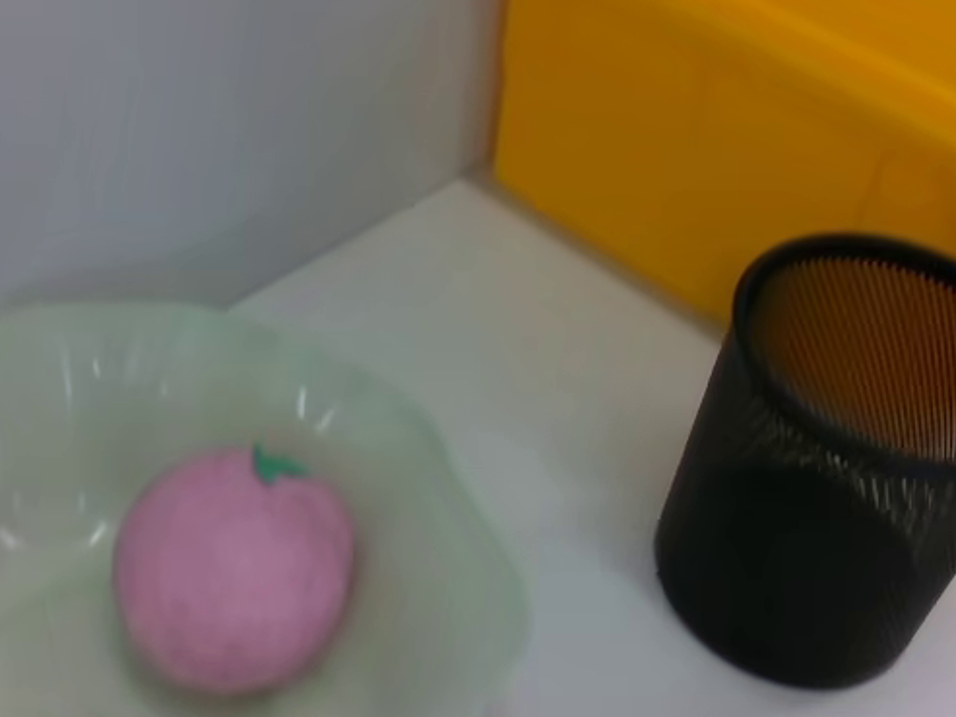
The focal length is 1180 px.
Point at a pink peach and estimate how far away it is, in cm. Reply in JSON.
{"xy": [237, 564], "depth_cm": 29.7}
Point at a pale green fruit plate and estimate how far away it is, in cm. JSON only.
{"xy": [435, 469], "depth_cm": 32.9}
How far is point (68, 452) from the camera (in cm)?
35.8
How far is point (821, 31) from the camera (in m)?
0.493
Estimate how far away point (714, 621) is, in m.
0.344
